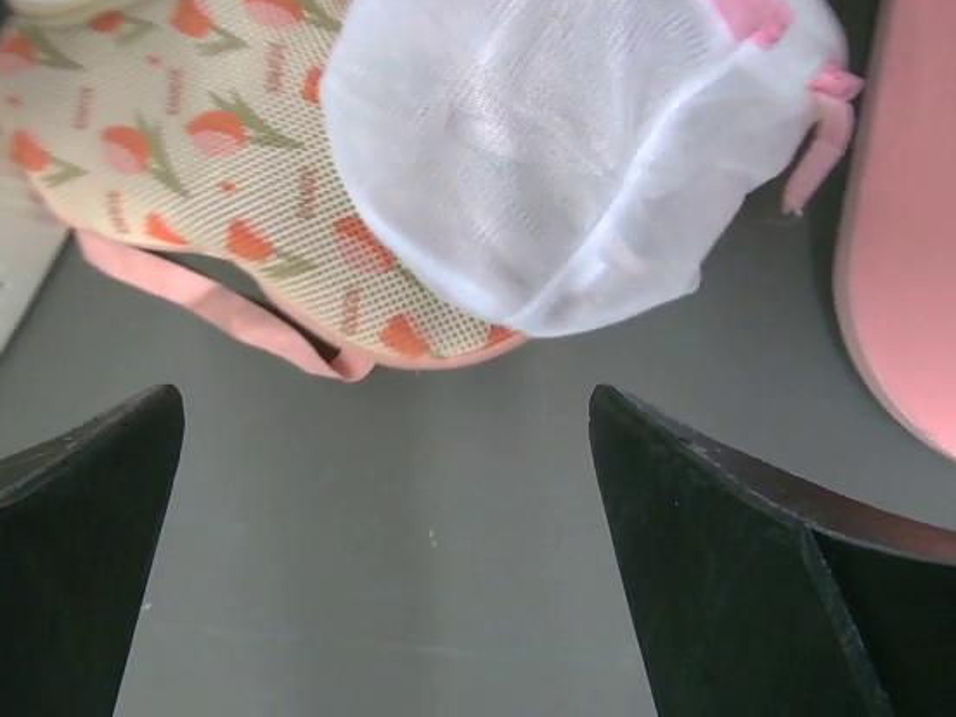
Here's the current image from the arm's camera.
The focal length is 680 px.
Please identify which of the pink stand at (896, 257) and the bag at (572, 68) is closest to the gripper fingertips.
bag
